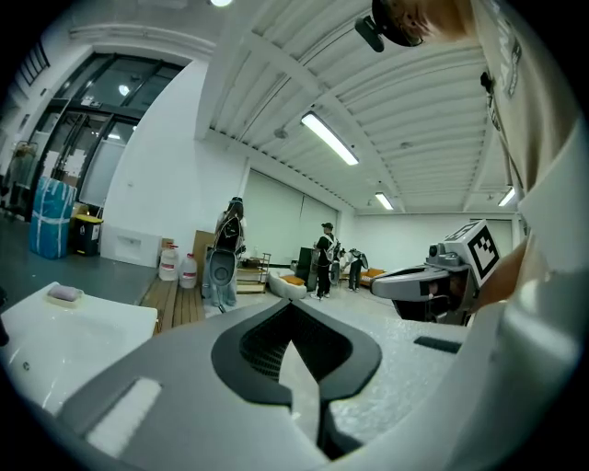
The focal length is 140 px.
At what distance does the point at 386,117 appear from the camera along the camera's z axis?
1.35 m

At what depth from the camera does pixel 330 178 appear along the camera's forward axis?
353.9 centimetres

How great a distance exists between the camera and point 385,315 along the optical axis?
2.22 meters

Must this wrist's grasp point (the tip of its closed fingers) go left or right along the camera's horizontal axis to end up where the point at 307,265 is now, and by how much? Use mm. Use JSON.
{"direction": "right", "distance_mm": 396}

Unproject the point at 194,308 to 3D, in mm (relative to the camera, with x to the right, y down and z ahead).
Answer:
(-1157, 911, 1337)

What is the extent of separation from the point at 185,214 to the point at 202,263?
923 millimetres

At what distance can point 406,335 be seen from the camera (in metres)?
1.26

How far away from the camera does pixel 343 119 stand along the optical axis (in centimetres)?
149.8

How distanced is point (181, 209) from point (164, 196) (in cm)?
38.7

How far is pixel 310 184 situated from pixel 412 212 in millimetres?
3535

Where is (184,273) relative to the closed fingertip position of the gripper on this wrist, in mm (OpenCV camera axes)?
(-1646, 579, 1663)

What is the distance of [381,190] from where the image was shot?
134.96 inches

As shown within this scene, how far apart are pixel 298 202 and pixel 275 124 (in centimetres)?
224.5

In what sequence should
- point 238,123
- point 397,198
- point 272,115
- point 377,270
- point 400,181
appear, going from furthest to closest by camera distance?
point 377,270, point 397,198, point 400,181, point 238,123, point 272,115

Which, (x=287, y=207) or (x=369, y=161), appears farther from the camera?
(x=287, y=207)

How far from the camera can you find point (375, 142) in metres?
1.89

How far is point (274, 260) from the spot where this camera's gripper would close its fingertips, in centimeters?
354.1

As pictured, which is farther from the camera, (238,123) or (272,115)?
(238,123)

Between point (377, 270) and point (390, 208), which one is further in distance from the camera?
point (377, 270)

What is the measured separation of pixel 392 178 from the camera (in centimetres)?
272.2

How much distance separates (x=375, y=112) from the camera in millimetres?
1356

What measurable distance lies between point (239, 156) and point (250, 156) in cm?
23.6

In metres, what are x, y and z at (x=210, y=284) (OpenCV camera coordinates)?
(-1.194, 0.768, 1.799)

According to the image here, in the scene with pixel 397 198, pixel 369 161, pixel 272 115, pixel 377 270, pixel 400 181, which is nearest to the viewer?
pixel 272 115

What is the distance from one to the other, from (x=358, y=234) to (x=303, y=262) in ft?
9.95

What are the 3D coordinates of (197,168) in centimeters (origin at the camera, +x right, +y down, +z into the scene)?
(-174.1, -117.5, 215.0)

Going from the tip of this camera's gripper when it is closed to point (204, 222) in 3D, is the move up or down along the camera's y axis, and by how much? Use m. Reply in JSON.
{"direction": "up", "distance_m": 0.243}
